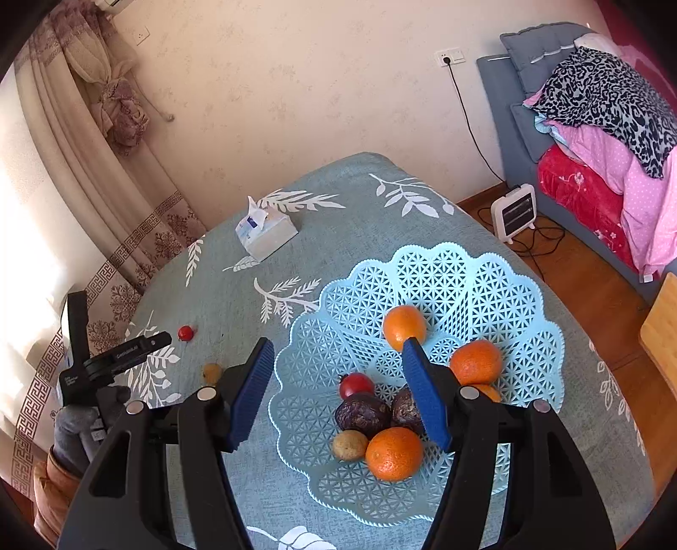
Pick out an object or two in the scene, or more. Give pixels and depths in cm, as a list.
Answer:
- pale-blue basket (466,271): 19.8 cm

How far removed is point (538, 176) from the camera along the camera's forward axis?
959mm

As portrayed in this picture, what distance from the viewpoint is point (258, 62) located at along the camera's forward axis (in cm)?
81.7

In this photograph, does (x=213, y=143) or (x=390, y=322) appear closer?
(x=390, y=322)

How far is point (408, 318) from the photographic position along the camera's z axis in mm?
206

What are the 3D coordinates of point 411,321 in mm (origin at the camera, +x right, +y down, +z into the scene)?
(62, 36, 204)

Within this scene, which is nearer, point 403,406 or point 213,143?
point 403,406

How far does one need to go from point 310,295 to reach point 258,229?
7.05 inches

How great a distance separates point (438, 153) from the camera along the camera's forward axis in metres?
1.194

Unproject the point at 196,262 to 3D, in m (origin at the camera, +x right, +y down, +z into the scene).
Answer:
(-0.345, -0.038, 0.583)

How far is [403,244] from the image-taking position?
0.313 metres

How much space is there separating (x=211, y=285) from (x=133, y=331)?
0.305m

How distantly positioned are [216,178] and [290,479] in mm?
1260

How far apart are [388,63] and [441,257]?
1204mm

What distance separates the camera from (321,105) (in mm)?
991

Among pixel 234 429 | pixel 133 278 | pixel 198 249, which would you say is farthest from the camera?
pixel 133 278

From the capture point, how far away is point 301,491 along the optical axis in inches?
6.29

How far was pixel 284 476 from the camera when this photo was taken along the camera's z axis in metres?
0.175
